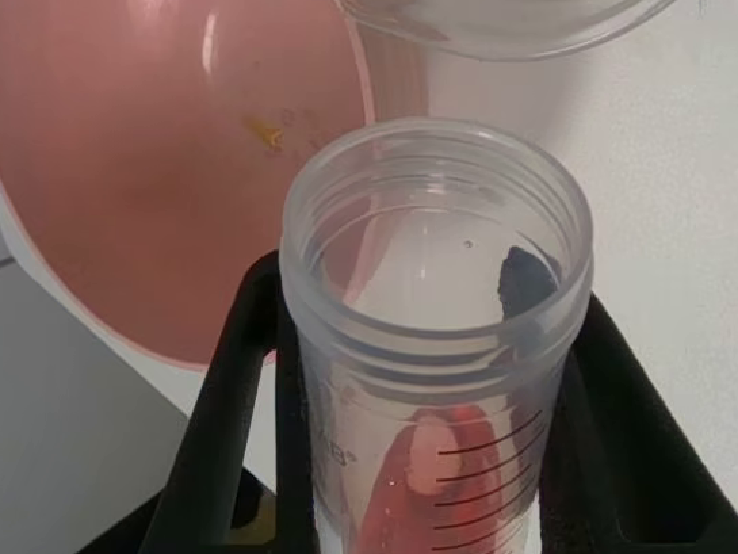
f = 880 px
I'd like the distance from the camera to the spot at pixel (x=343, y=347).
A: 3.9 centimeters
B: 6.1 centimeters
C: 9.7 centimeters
C
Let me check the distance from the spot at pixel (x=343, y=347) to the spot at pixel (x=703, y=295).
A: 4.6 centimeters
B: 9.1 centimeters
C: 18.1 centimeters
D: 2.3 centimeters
C
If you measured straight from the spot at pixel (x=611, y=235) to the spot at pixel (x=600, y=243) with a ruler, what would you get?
0.4 centimeters
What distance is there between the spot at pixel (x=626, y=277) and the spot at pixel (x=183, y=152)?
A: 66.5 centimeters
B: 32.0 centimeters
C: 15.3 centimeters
C
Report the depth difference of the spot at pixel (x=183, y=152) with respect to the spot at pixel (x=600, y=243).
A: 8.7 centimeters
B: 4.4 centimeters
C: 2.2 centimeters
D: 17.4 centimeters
B
